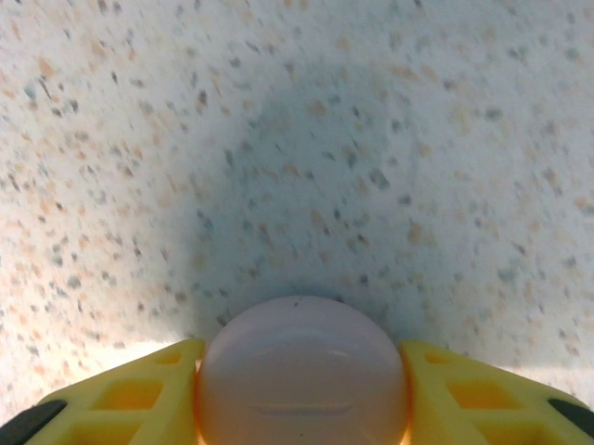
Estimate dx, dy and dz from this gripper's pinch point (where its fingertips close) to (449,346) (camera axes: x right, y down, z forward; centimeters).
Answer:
(3.8, -0.3, 0.2)

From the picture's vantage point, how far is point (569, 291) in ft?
0.293

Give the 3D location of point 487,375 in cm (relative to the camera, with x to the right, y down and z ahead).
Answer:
(3.7, 3.0, 7.1)

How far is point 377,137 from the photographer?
8.2 centimetres

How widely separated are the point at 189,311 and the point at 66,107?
58 millimetres

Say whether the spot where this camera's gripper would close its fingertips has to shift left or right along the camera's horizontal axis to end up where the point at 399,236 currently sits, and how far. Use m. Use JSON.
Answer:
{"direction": "right", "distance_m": 0.023}

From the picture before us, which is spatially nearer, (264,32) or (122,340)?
(264,32)

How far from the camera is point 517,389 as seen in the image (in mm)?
69

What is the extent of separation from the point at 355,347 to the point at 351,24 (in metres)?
0.068

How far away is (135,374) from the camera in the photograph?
73mm

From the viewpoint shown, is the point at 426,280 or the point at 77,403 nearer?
the point at 77,403

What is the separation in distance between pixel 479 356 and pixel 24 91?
0.427ft

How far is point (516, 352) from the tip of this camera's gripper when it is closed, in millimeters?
56

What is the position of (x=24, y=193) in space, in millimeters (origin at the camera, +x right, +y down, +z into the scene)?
(-69, -8, 90)

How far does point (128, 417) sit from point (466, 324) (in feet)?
0.260

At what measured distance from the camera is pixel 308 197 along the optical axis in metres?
0.087

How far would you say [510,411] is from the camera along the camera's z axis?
60 millimetres

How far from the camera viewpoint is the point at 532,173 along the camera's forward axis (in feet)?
0.271

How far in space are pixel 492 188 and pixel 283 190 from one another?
49mm

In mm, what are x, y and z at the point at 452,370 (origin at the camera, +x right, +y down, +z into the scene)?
(32, 30, 74)

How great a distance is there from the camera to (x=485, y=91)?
79 millimetres

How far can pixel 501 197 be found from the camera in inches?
3.32

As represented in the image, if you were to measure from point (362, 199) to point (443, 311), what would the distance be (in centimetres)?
3.6
